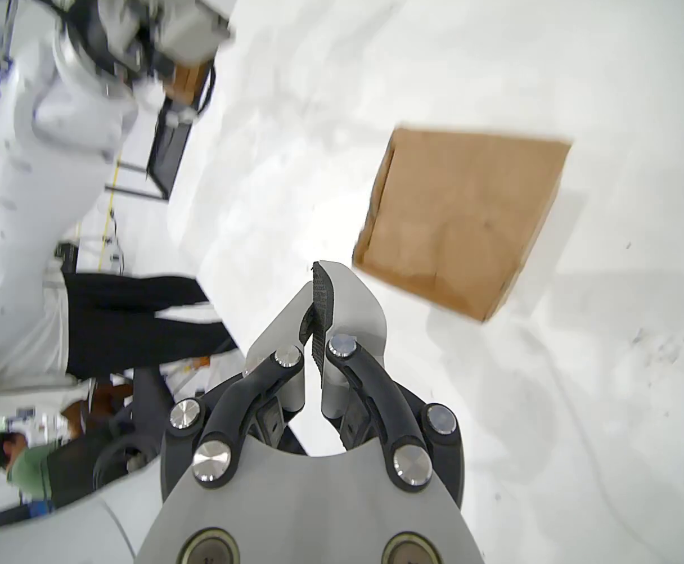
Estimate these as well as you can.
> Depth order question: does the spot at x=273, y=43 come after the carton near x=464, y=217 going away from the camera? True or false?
true
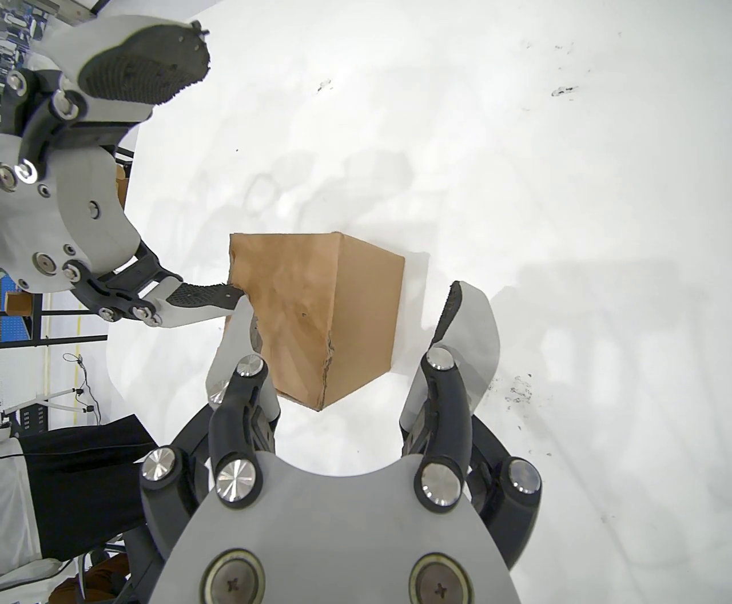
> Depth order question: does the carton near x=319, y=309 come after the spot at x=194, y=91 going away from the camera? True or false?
false
